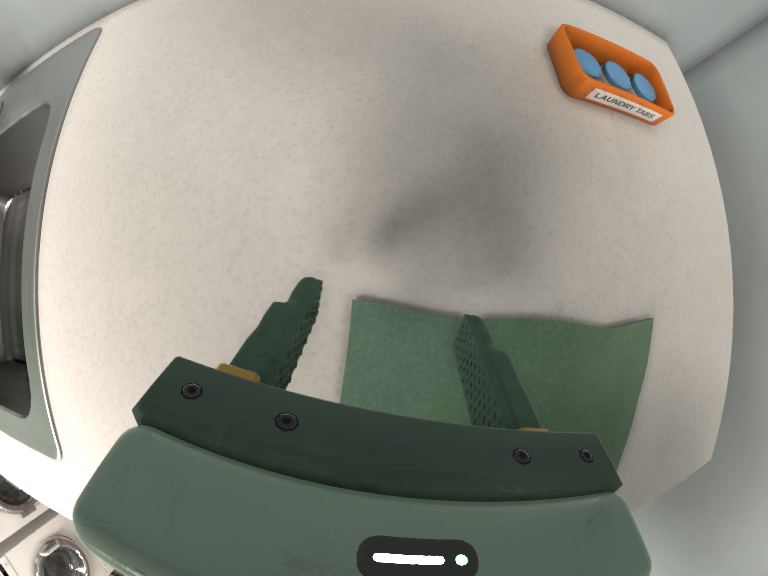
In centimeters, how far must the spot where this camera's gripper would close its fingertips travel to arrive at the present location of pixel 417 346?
4.8

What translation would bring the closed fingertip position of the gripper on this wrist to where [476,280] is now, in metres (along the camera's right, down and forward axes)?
(0.057, -0.018, 0.047)

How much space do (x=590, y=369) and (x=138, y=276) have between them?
13.52 inches

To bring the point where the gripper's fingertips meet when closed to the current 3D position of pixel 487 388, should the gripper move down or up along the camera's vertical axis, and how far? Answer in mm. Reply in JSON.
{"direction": "down", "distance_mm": 23}

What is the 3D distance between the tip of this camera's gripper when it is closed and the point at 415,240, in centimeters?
6.4

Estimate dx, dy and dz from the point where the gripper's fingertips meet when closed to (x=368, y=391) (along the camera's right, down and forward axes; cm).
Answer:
(-1.3, 5.1, 3.5)

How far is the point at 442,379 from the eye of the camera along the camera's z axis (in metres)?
0.19

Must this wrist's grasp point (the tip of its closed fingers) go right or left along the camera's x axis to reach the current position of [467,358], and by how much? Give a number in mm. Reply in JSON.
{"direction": "right", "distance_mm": 33}

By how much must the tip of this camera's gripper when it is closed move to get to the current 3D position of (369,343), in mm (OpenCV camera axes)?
(-12, 20, 36)

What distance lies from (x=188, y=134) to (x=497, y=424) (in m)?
0.26

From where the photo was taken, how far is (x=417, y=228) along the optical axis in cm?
19.7

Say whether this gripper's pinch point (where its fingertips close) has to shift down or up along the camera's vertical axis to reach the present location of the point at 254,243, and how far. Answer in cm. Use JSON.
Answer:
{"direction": "up", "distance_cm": 4.1}

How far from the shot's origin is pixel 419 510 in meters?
0.04

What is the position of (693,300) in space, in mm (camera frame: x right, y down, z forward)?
(323, 13, 218)

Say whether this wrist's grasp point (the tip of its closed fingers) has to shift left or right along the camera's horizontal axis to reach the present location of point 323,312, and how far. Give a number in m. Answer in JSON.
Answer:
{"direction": "left", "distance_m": 0.040}

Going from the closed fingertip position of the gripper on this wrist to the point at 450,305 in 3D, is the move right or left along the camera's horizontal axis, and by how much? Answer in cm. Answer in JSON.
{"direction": "right", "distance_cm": 3.9}

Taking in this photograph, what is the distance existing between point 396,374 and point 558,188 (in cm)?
17.9

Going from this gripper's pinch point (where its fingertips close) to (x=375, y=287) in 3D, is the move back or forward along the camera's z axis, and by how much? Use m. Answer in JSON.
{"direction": "forward", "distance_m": 0.042}

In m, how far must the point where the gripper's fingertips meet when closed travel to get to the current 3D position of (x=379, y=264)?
0.05

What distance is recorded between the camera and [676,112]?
0.742 feet
